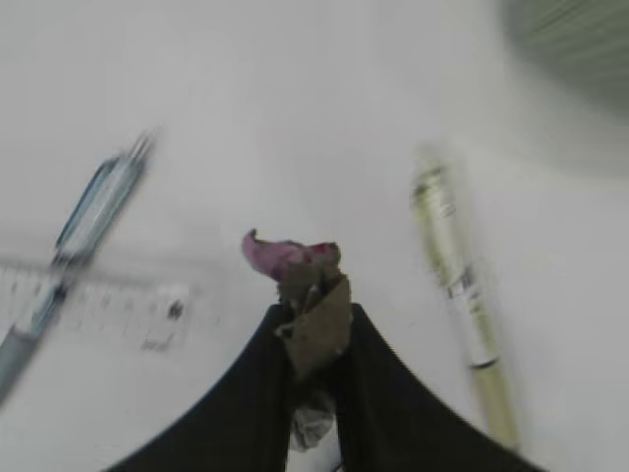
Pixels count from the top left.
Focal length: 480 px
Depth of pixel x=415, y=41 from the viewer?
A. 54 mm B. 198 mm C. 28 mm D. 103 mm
B
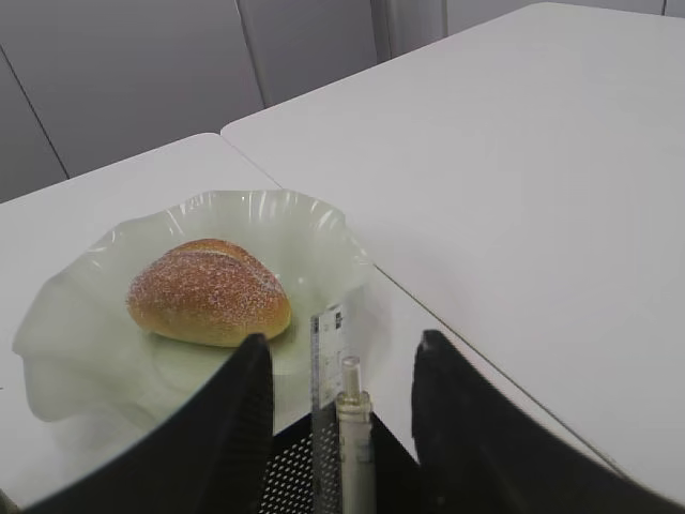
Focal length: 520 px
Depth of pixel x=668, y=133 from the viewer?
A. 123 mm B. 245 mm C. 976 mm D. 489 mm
D
